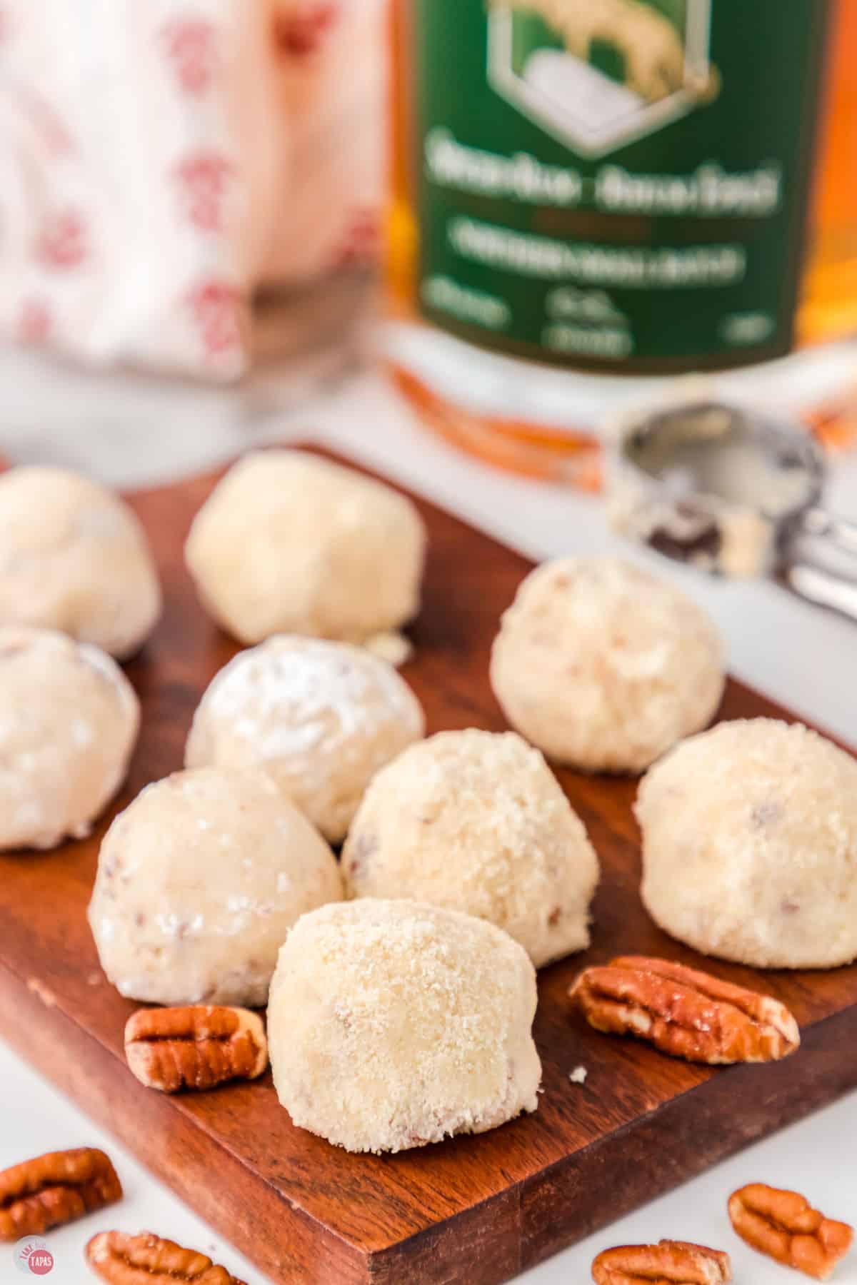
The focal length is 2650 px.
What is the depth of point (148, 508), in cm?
43.8
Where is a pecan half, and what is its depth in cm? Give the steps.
Location: (685, 1011)
Edge pixels: (575, 983), (798, 1040)
Apparent size = √((798 - 575)² + (1040 - 983)²) = 230 px
Actual size ≈ 2.8 cm
Distance = focal length · actual size / apparent size = 2650 · 2.8 / 230 = 32.3 cm
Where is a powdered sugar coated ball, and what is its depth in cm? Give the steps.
Location: (401, 1026)
Edge pixels: (270, 1010), (532, 1041)
Apparent size = √((532 - 270)² + (1041 - 1010)²) = 264 px
Actual size ≈ 3.0 cm
Distance = focal length · actual size / apparent size = 2650 · 3.0 / 264 = 30.1 cm
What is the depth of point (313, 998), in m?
0.31
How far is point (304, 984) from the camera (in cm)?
30.7
